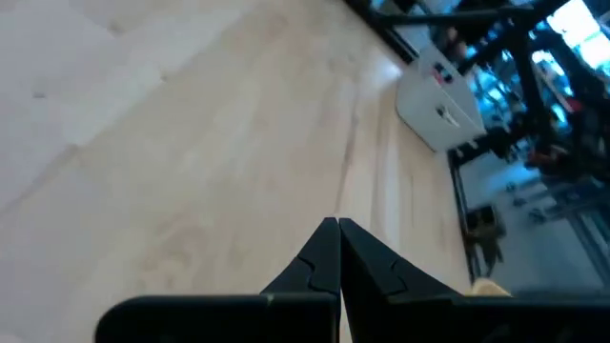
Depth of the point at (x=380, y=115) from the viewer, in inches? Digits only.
18.9
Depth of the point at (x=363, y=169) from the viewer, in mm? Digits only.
372
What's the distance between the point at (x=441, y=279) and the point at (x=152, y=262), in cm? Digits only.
31.4
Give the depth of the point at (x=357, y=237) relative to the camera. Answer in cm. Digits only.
8.8
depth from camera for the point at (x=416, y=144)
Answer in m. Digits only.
0.516
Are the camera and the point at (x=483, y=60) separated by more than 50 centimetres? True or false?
True.
